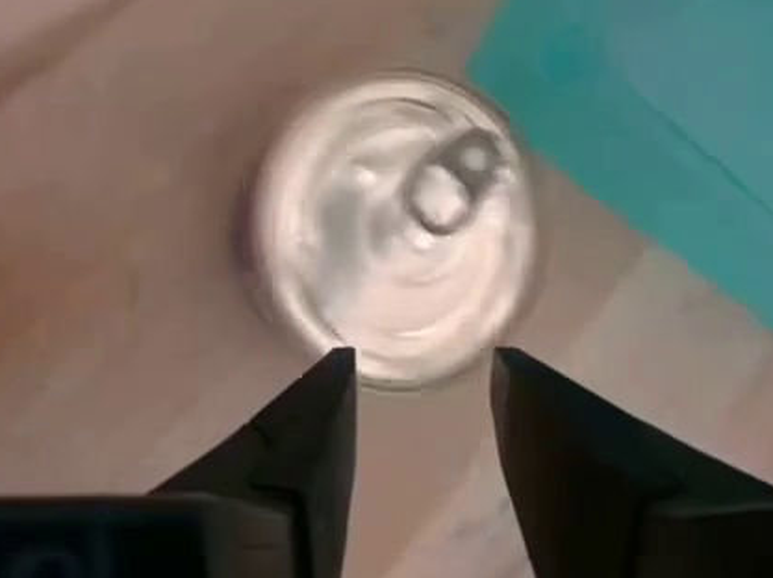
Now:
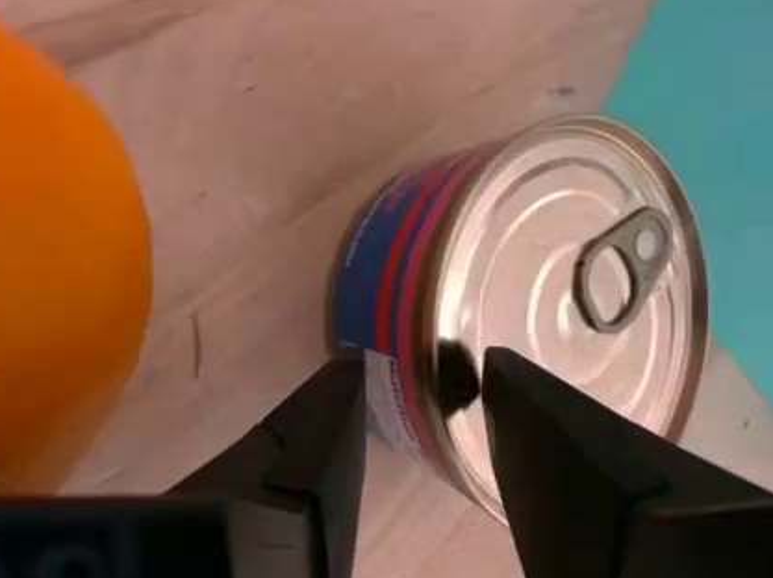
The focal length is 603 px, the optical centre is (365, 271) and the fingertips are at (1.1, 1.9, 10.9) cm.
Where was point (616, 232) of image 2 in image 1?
[441, 153]
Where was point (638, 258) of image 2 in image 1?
[467, 170]
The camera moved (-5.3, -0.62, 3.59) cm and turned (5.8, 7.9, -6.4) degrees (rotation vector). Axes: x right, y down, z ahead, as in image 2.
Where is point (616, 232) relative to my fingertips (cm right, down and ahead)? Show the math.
In image 1: (441, 153)
Lens distortion: small
Corrected for the turn = (441, 153) rotated by (-5.8, -7.9, 6.4) degrees = (366, 220)
Shift in x = 366 - 616 = -250 px
Pixels from centre = 366 - 365 = 1 px
Depth = (focal length * move right - pixels from centre * move ahead) / shift = (603 * (-5.3) - 1 * 3.59) / (-250) = (-3195.9 - 3.59) / (-250) = -3199.49 / (-250) = 12.8 cm
Right of the camera = (x - centre x) * depth / focal length = (616 - 365) * 12.8 / 603 = 5.3 cm
Down from the camera = (y - centre y) * depth / focal length = (232 - 271) * 12.8 / 603 = -0.8 cm
Offset = (right, down, depth) - fingertips = (5.3, -0.8, 12.8) - (1.1, 1.9, 10.9) = (4.2, -2.7, 1.9) cm
Would the fingertips close on that exact spot? no
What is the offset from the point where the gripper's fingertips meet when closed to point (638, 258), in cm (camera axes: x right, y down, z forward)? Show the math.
In image 1: (467, 170)
Lens distortion: small
Corrected for the turn = (467, 170) rotated by (-5.8, -7.9, 6.4) degrees = (389, 240)
Shift in x = 389 - 638 = -249 px
Pixels from centre = 389 - 365 = 24 px
Depth = (focal length * move right - pixels from centre * move ahead) / shift = (603 * (-5.3) - 24 * 3.59) / (-249) = (-3195.9 - 86.16) / (-249) = -3282.06 / (-249) = 13.2 cm
Right of the camera = (x - centre x) * depth / focal length = (638 - 365) * 13.2 / 603 = 6.0 cm
Down from the camera = (y - centre y) * depth / focal length = (258 - 271) * 13.2 / 603 = -0.3 cm
Offset = (right, down, depth) - fingertips = (6.0, -0.3, 13.2) - (1.1, 1.9, 10.9) = (4.9, -2.2, 2.3) cm
Would the fingertips close on that exact spot? no
